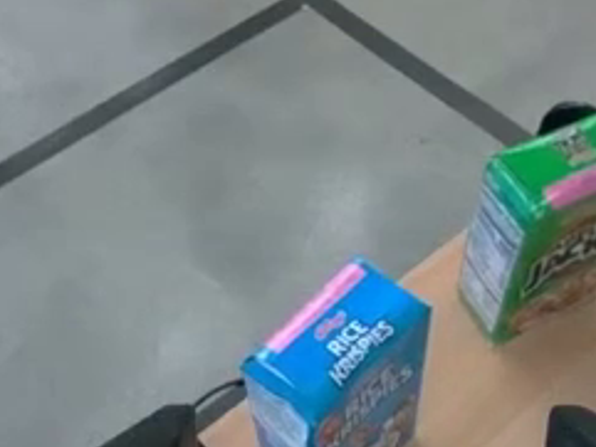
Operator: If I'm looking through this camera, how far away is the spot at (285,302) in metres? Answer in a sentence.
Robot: The picture puts the spot at (285,302) at a depth of 1.71 metres.
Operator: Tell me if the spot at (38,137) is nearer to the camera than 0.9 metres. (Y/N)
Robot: N
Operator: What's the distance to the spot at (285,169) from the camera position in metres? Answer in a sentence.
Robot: Seen from the camera, the spot at (285,169) lies at a depth of 1.96 metres.
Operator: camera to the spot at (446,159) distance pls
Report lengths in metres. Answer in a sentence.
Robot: Measured from the camera, the spot at (446,159) is 1.95 metres away.
